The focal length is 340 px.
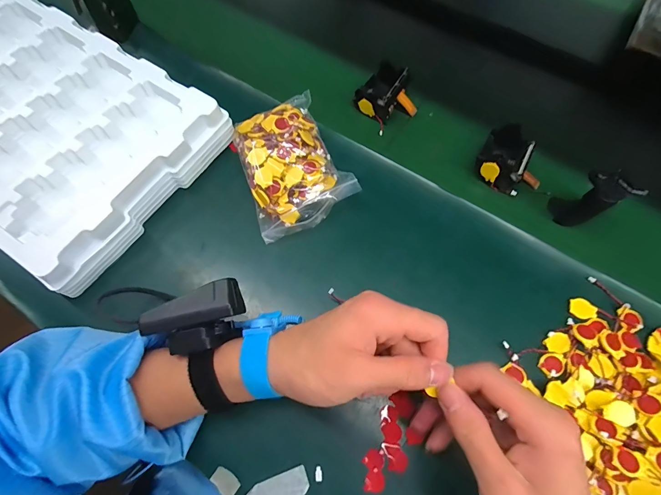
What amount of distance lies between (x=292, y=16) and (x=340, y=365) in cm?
164.2

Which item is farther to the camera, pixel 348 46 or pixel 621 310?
pixel 348 46

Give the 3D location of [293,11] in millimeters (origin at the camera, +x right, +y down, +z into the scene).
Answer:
(-155, -999, 1419)

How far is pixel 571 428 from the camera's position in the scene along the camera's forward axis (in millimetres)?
188

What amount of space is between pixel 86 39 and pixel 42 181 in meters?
0.191

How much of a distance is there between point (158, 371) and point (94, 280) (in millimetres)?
152

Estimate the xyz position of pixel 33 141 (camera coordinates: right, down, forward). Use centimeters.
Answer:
(-31.8, -11.4, 35.9)

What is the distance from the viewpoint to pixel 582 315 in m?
0.326

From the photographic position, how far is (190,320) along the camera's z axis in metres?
0.239

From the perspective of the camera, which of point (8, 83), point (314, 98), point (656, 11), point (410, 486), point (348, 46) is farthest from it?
point (314, 98)

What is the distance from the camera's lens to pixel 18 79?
0.387 metres

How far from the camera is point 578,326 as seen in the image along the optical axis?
317 millimetres

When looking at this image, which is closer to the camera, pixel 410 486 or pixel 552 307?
pixel 410 486

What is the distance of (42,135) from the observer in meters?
0.361

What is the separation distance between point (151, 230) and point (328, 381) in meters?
0.274

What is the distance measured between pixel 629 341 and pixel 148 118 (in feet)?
1.822

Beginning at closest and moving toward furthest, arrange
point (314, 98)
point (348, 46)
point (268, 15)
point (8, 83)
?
1. point (8, 83)
2. point (268, 15)
3. point (348, 46)
4. point (314, 98)

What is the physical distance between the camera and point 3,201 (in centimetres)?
32.1

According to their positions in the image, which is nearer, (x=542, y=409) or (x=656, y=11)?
(x=542, y=409)

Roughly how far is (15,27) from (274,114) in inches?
13.10

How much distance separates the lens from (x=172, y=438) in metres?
0.262

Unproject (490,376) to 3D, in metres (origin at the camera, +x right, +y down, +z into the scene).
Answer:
(0.101, 0.082, 0.213)

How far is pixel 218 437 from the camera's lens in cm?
28.9
